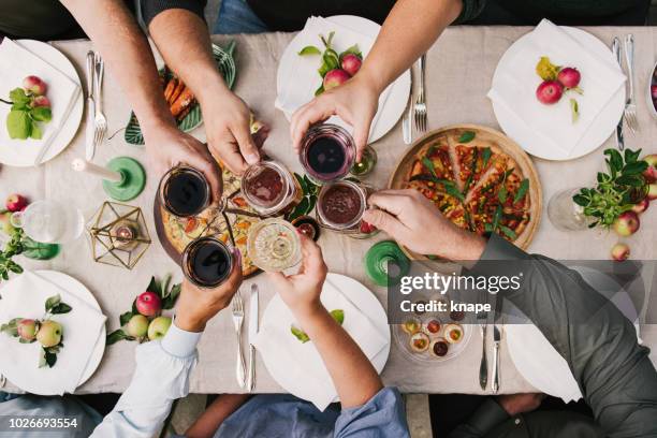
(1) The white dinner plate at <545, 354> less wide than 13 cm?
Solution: Nope
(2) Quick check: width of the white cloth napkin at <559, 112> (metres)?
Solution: 0.194
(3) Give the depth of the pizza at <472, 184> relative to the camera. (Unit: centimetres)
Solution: 140.1
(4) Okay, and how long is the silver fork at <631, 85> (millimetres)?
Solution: 191
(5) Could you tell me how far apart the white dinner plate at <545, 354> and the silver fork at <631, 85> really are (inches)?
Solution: 21.3
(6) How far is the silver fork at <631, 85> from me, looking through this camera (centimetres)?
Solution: 139.8
